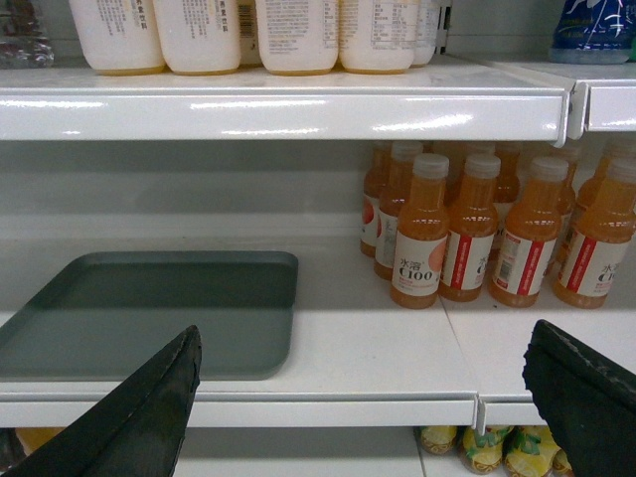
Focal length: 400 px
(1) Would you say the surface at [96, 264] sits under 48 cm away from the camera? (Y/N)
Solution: N
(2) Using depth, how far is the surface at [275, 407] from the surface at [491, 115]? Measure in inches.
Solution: approximately 12.9 in
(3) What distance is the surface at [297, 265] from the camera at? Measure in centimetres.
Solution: approximately 59.1 cm
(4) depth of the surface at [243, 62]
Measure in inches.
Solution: approximately 14.1 in
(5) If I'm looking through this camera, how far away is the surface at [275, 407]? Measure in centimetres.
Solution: approximately 40.1 cm
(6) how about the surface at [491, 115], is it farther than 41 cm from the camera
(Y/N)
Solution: N
